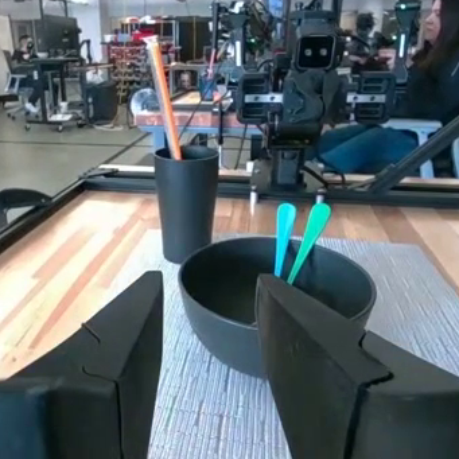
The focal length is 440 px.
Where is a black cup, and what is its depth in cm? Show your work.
Location: (185, 177)
Opposite edges: (159, 204), (214, 204)
Size in pixels = 214 - 159 = 55 px
True size: about 6.5 cm
Distance = focal length * true size / size in pixels = 440 * 6.5 / 55 = 52.0 cm
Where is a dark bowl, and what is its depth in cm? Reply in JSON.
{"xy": [221, 269], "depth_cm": 40.8}
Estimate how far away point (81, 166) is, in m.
3.701
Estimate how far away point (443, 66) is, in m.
1.850
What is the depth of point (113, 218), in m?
0.687
